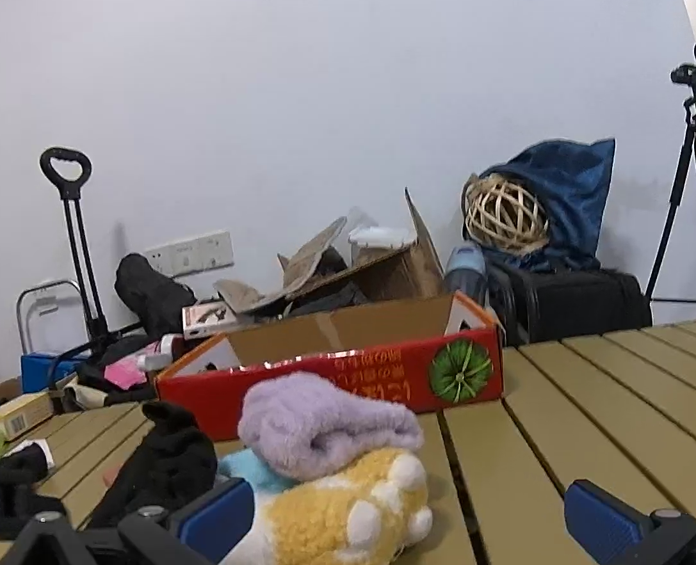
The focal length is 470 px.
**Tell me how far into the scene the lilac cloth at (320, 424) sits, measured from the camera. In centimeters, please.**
22.1 cm

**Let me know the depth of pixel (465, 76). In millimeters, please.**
1111 mm

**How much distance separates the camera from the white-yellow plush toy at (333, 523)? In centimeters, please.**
17.8 cm

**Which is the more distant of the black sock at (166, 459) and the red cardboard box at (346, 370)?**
The red cardboard box

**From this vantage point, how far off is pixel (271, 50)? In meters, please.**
1.144 m

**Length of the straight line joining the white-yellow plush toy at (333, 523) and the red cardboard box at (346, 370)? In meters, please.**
0.233 m

